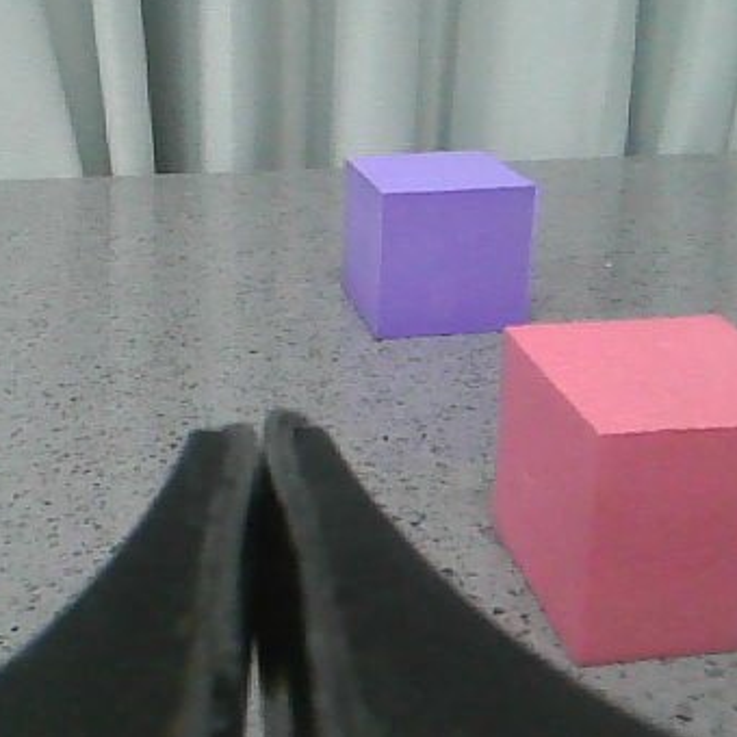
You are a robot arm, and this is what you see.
The purple cube at [438, 222] has a width of 7.6 centimetres.
In camera coordinates, the pink-red cube at [675, 467] has a depth of 22.7 centimetres.
